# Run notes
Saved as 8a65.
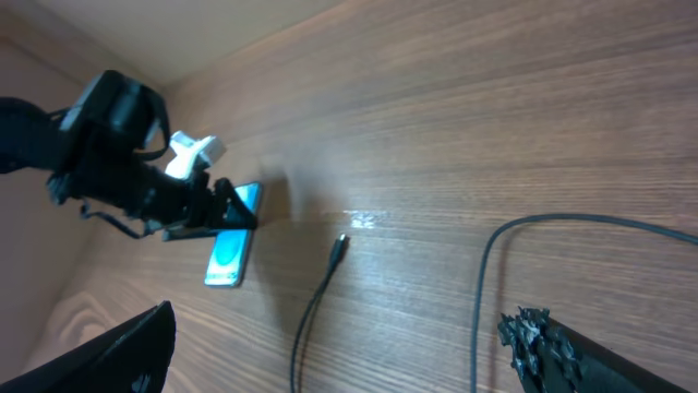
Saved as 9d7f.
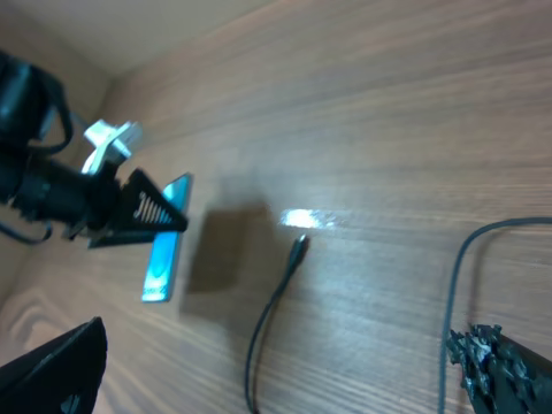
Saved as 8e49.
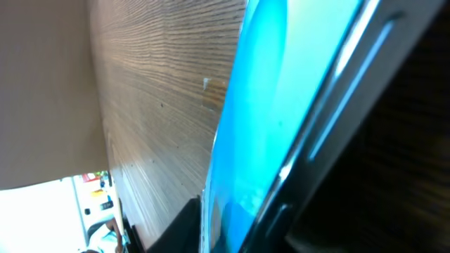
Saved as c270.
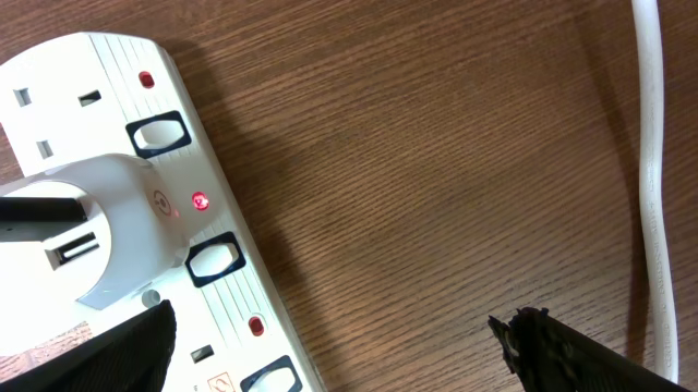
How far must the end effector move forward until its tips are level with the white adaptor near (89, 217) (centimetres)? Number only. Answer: 1.8
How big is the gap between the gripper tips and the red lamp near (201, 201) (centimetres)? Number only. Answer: 8.0
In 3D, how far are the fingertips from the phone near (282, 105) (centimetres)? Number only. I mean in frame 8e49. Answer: 5.4
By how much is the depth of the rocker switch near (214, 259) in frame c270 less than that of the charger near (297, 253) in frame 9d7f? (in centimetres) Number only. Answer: 22.5
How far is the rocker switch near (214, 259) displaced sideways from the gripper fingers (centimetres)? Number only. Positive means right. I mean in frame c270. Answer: -5.1
